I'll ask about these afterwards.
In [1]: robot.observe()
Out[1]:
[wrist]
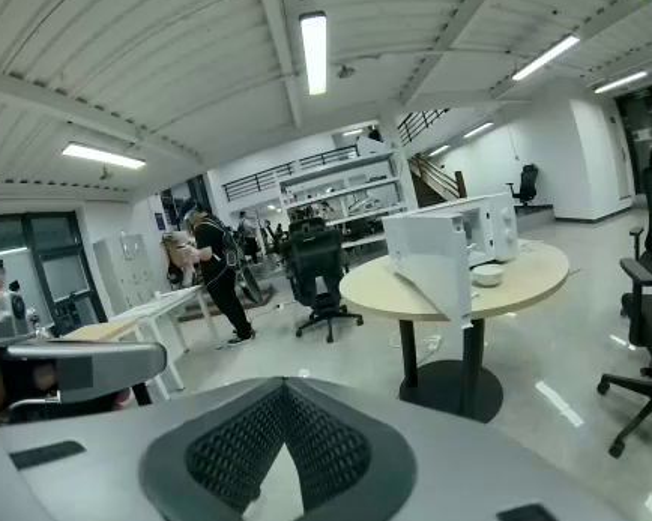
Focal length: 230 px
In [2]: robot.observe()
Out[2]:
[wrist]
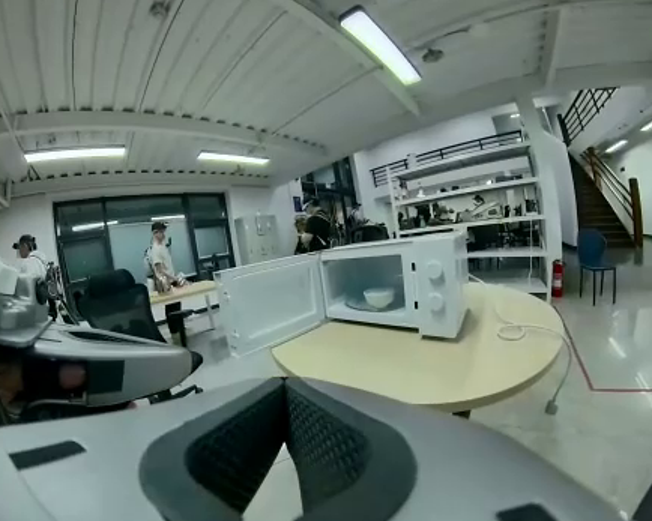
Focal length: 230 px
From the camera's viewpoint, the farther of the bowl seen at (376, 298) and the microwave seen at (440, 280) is the bowl.
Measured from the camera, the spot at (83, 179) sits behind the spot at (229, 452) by 2.43 m.
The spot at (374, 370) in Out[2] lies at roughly 0.48 m from the camera.
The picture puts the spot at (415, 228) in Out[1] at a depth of 0.65 m.
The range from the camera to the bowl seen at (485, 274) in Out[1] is 0.66 m.
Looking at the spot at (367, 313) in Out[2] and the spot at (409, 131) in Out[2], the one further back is the spot at (409, 131) in Out[2].
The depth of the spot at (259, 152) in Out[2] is 3.78 m.
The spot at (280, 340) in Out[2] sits 0.68 m from the camera.
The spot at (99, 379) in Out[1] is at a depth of 0.09 m.
